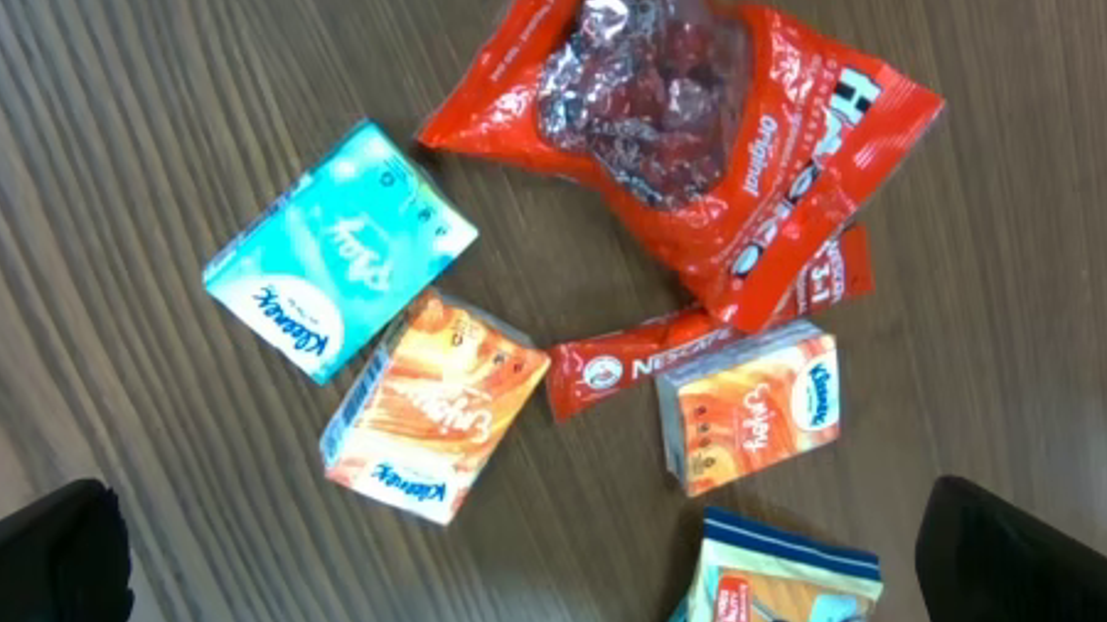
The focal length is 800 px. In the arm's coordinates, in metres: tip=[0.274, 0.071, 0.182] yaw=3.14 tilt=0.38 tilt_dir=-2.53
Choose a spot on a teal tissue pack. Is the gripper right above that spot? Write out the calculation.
Teal tissue pack: pixel (355, 239)
Going straight down, the gripper lands at: (356, 225)
Offset right in the image ≈ -0.001 m
Offset up in the image ≈ -0.005 m
Image right, in the arm's axes = (cos(yaw), sin(yaw)) = (cos(3.14), sin(3.14)) = (-1.000, 0.002)
Image up, in the arm's axes = (-sin(yaw), cos(yaw)) = (-0.002, -1.000)
Move = offset right × image right + offset up × image up = -0.001 × (-1.000, 0.002) + (-0.005) × (-0.002, -1.000) = (0.001, 0.005) m
New position = tip + move = (0.274, 0.071) + (0.001, 0.005) = (0.275, 0.076) m
Length of the move = √(0.001² + 0.005²) = 0.005 m
Lined up (within 0.02 m)? 0.005 < 0.02, so yes
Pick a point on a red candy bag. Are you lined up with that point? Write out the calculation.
Red candy bag: pixel (660, 94)
Going straight down, the gripper lands at: (356, 225)
Offset right in the image ≈ 0.100 m
Offset up in the image ≈ 0.040 m
Image right, in the arm's axes = (cos(yaw), sin(yaw)) = (cos(3.14), sin(3.14)) = (-1.000, 0.002)
Image up, in the arm's axes = (-sin(yaw), cos(yaw)) = (-0.002, -1.000)
Move = offset right × image right + offset up × image up = 0.100 × (-1.000, 0.002) + 0.040 × (-0.002, -1.000) = (-0.100, -0.040) m
New position = tip + move = (0.274, 0.071) + (-0.100, -0.040) = (0.174, 0.031) m
Length of the move = √((-0.100)² + (-0.040)²) = 0.108 m
Lined up (within 0.02 m)? 0.108 ≥ 0.02, so no
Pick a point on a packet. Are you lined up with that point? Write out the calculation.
Packet: pixel (448, 379)
Going straight down, the gripper lands at: (356, 225)
Offset right in the image ≈ 0.029 m
Offset up in the image ≈ -0.057 m
Image right, in the arm's axes = (cos(yaw), sin(yaw)) = (cos(3.14), sin(3.14)) = (-1.000, 0.002)
Image up, in the arm's axes = (-sin(yaw), cos(yaw)) = (-0.002, -1.000)
Move = offset right × image right + offset up × image up = 0.029 × (-1.000, 0.002) + (-0.057) × (-0.002, -1.000) = (-0.029, 0.057) m
New position = tip + move = (0.274, 0.071) + (-0.029, 0.057) = (0.245, 0.128) m
Length of the move = √((-0.029)² + 0.057²) = 0.064 m
Lined up (within 0.02 m)? 0.064 ≥ 0.02, so no
